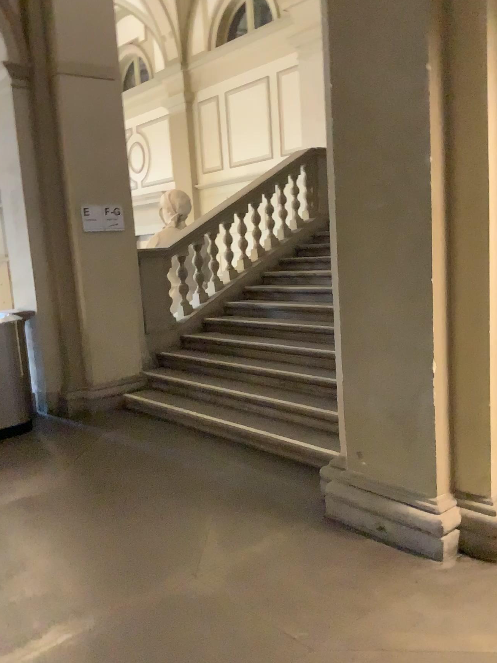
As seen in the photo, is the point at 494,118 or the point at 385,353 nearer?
the point at 494,118

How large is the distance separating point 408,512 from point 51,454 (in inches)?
112

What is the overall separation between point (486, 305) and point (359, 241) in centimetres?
66

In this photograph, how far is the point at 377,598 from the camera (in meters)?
2.49

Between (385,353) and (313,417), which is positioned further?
(313,417)

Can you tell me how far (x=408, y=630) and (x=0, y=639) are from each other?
1.59m

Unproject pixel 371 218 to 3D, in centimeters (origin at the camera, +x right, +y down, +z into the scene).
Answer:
(58, -53, 292)

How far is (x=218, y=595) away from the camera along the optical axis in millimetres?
2584

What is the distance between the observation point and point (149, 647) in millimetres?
2269

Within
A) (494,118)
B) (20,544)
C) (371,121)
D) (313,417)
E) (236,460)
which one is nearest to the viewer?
(494,118)

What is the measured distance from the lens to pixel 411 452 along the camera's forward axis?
9.67ft

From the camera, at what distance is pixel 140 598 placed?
260 cm

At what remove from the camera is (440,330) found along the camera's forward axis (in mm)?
2736

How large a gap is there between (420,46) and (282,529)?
2.37 meters

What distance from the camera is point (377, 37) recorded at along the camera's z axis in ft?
9.10

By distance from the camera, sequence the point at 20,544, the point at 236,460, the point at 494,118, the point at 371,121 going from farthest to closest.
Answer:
the point at 236,460, the point at 20,544, the point at 371,121, the point at 494,118

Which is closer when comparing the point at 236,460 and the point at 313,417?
the point at 236,460

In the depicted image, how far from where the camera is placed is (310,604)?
248 centimetres

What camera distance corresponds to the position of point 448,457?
283cm

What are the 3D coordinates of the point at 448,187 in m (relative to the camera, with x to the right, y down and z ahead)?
(0.88, -0.63, 2.71)

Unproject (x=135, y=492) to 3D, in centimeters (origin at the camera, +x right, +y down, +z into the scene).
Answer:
(-71, 100, 382)

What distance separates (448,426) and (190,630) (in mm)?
1431

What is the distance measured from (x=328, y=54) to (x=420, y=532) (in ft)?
7.54
